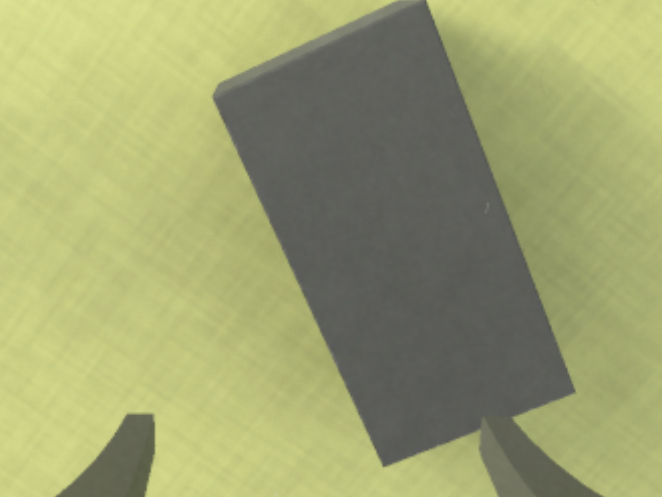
deeper of the spot at column 214, row 31 and the spot at column 385, row 493 = the spot at column 385, row 493
deeper of the spot at column 485, row 69 and the spot at column 326, row 166 = the spot at column 485, row 69
deeper of the spot at column 441, row 300 and the spot at column 640, row 487 = the spot at column 640, row 487
distance between the spot at column 214, row 31 and the box @ column 395, row 230 = 9.1 cm
true distance the spot at column 441, row 300 to the spot at column 485, row 69 = 8.2 cm
camera range to the box @ column 395, row 230 = 24.2 cm
measured distance the spot at column 326, row 166 to the spot at column 385, row 493 = 14.8 cm
